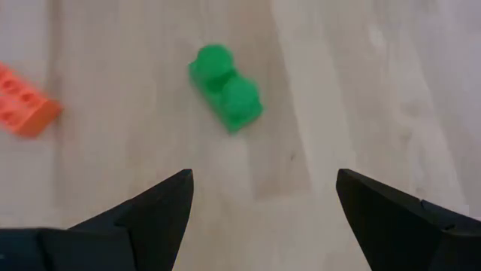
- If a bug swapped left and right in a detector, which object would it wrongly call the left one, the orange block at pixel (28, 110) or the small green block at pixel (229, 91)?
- the small green block
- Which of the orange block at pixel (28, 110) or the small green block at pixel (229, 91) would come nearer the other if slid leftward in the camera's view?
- the small green block
